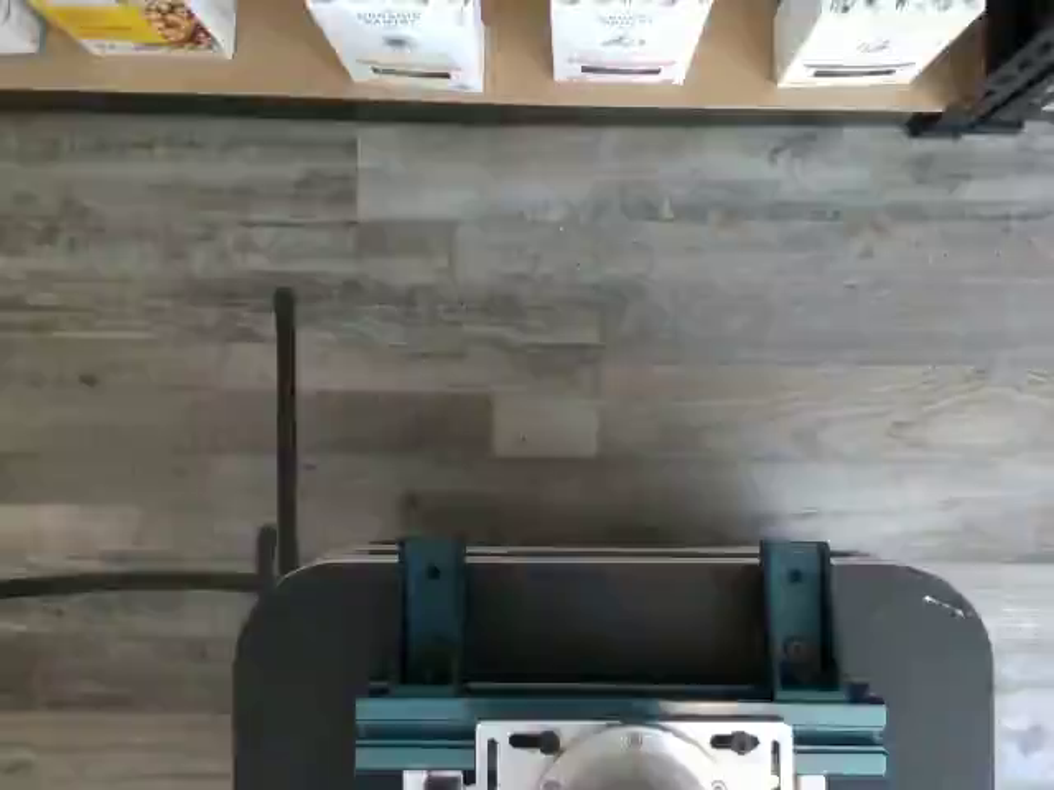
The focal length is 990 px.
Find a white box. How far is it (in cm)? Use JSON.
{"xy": [832, 41], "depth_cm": 79.4}
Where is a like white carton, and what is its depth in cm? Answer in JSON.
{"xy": [397, 41], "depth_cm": 80.9}
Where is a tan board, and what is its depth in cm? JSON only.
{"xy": [284, 58], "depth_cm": 92.9}
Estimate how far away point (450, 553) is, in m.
0.64
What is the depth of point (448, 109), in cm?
97.5
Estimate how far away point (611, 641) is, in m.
0.66
